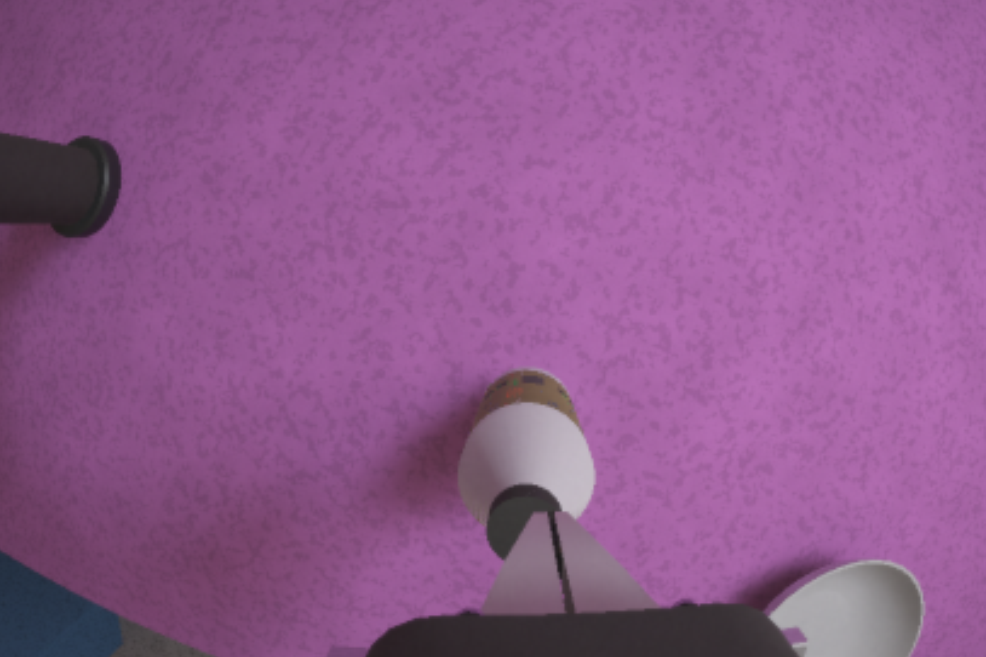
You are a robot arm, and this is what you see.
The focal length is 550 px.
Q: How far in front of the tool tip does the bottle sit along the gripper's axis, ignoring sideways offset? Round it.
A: 8 cm
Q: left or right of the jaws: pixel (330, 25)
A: left
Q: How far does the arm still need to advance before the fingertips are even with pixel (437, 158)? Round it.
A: 24 cm
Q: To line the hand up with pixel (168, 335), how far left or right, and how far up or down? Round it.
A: 29 cm to the left and 4 cm up
